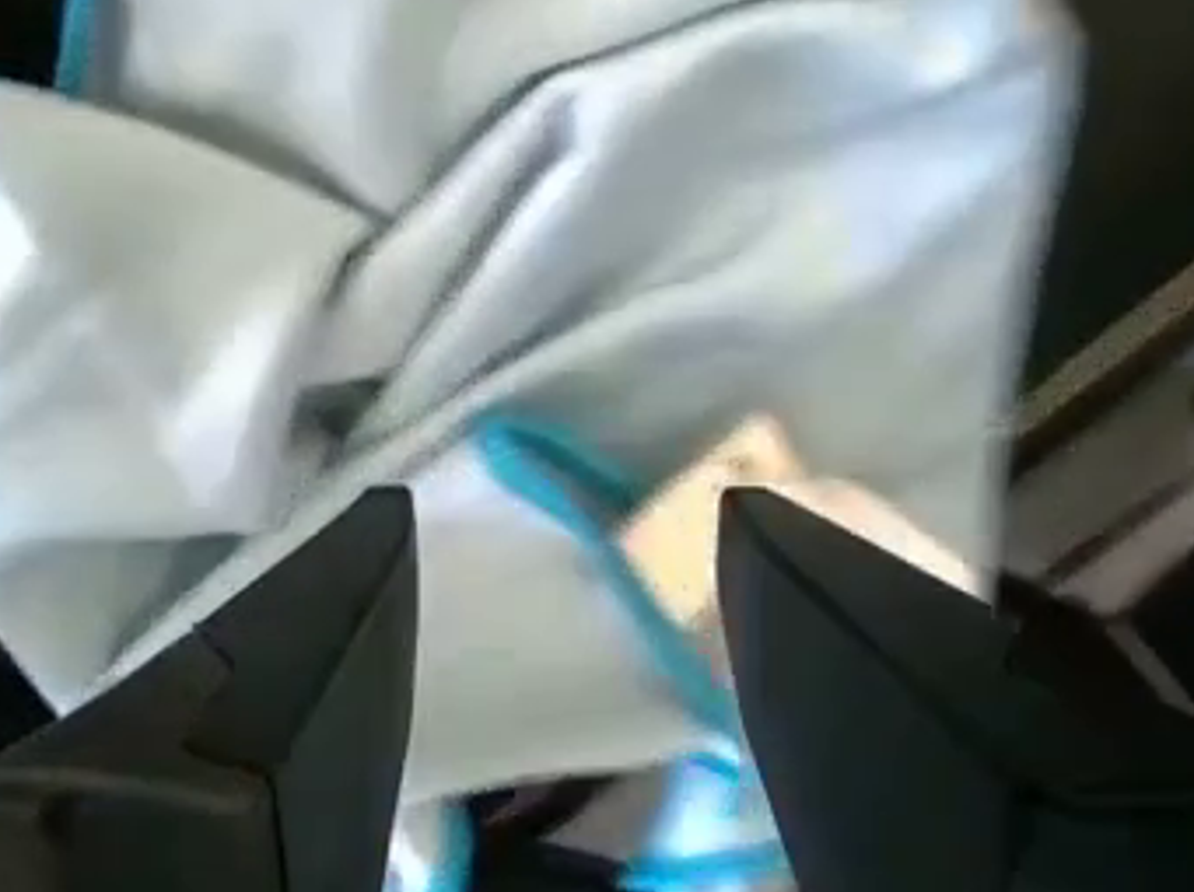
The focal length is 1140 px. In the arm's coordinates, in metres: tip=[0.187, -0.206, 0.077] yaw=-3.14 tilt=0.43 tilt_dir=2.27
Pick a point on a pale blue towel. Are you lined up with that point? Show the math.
Pale blue towel: pixel (386, 295)
Where the gripper would land: (401, 175)
Gap right in the picture ≈ -0.004 m
Gap up in the picture ≈ -0.017 m
Picture right, in the arm's axes = (cos(yaw), sin(yaw)) = (cos(-3.14), sin(-3.14)) = (-1.000, -0.002)
Picture up, in the arm's axes = (-sin(yaw), cos(yaw)) = (0.002, -1.000)
Move = gap right × picture right + gap up × picture up = -0.004 × (-1.000, -0.002) + (-0.017) × (0.002, -1.000) = (0.004, 0.017) m
Goal = tip + move = (0.187, -0.206) + (0.004, 0.017) = (0.191, -0.189) m
Distance to move = √(0.004² + 0.017²) = 0.017 m
Lined up (within 0.02 m)? 0.017 < 0.02, so yes
